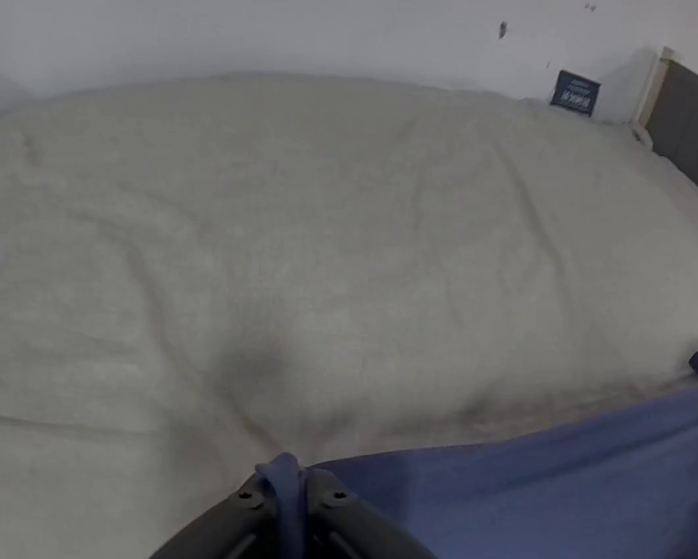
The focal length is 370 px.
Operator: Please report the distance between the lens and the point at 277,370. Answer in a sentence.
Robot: In camera coordinates, the point at 277,370 has a depth of 25.3 centimetres.
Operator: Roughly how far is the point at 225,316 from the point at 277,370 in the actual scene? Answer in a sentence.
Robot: The vector from the point at 225,316 to the point at 277,370 has a length of 6.3 centimetres.
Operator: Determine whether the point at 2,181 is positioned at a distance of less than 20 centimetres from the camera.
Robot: No
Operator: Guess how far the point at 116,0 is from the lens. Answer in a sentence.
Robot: The range from the camera to the point at 116,0 is 59.1 centimetres.
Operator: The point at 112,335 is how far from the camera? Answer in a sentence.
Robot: Along the camera's viewing axis, the point at 112,335 is 24.7 centimetres out.
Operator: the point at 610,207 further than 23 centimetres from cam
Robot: Yes
